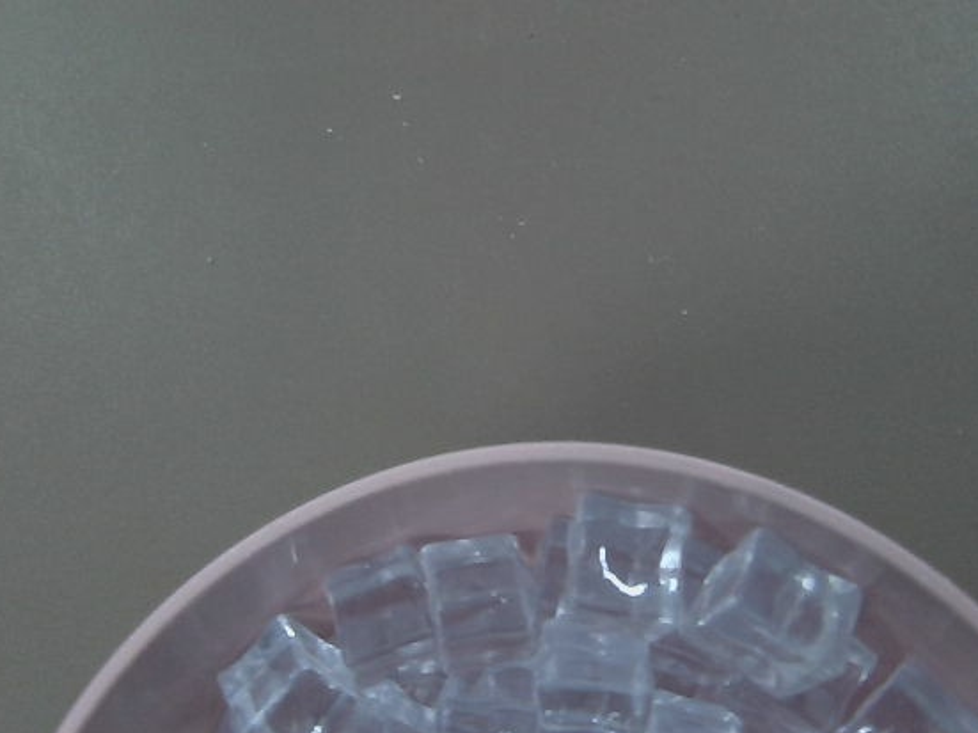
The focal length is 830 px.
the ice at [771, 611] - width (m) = 0.032
